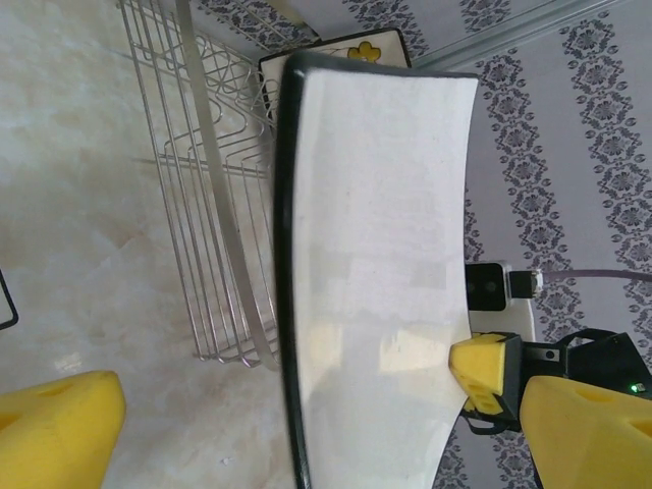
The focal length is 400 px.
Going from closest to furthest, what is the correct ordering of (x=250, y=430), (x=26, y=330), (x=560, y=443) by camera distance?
(x=560, y=443)
(x=26, y=330)
(x=250, y=430)

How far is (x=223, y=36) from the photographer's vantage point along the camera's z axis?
52.0 centimetres

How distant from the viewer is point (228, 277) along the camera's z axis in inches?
18.06

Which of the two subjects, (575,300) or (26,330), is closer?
(26,330)

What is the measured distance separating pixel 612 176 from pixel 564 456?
28.60 inches

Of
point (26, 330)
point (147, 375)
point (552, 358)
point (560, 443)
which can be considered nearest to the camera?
point (560, 443)

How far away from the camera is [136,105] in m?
0.39

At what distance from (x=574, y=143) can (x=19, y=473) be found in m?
0.79

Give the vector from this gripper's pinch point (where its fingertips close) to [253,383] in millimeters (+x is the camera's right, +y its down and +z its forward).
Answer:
(-76, 120, 360)

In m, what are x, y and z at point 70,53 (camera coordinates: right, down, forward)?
(-0.213, -0.167, 0.340)

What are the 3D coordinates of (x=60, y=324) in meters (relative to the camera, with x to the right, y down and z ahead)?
(-0.186, 0.055, 0.285)

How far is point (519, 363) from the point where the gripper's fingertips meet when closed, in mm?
244

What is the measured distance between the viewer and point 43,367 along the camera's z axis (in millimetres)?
269

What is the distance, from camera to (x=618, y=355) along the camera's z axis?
0.33 metres

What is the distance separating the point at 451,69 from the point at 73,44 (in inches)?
24.36

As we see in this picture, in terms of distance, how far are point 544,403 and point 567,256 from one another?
70.9 cm

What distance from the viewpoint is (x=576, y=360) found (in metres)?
0.34

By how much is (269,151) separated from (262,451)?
0.41 meters

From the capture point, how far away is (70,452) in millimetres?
77

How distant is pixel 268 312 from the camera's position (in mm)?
511

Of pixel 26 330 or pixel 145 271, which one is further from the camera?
pixel 145 271

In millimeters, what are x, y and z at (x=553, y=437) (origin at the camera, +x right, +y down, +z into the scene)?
(49, 40, 83)

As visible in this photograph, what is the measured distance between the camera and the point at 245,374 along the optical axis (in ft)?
1.47

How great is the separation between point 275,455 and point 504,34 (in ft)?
2.43

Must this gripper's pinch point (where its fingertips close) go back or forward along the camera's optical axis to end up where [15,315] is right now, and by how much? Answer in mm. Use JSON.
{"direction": "forward", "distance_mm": 168}

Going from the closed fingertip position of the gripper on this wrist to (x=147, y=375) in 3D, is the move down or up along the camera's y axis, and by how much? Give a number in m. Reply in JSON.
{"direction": "down", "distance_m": 0.074}
